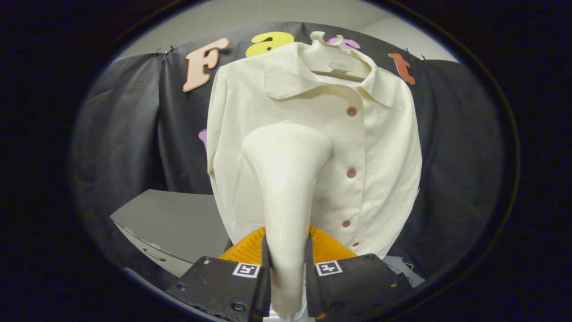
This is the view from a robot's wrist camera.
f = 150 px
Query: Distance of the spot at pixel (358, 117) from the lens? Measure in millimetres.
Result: That's 174 millimetres.
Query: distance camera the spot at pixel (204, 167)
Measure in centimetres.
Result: About 62.3 centimetres from the camera.
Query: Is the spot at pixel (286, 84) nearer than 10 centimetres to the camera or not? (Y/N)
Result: N
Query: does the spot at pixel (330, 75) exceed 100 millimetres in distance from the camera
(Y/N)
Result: Y
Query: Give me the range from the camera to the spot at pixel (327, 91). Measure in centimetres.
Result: About 16.5 centimetres.
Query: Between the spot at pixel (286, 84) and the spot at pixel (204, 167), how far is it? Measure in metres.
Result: Straight line: 0.624 metres.
